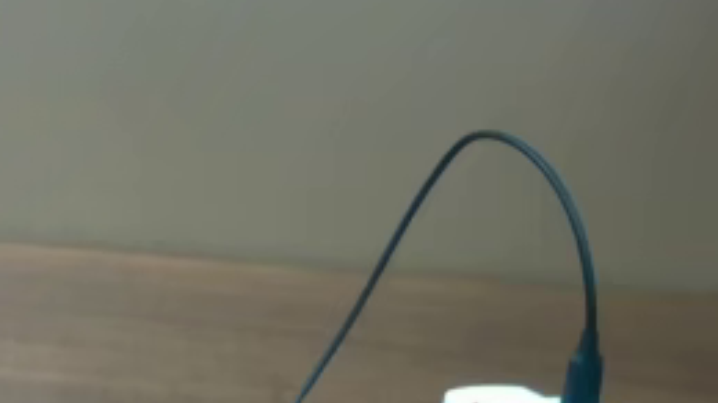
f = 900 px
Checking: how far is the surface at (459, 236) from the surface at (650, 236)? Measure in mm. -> Roughly 137 mm.
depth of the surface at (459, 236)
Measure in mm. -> Roughly 659 mm.
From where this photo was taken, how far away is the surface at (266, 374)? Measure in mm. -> Roughly 493 mm.
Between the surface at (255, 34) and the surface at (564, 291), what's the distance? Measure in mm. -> Roughly 281 mm.
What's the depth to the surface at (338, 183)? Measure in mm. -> Roughly 639 mm.
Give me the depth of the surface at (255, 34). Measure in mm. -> Roughly 602 mm.
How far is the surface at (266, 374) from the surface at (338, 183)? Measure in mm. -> Roughly 185 mm.
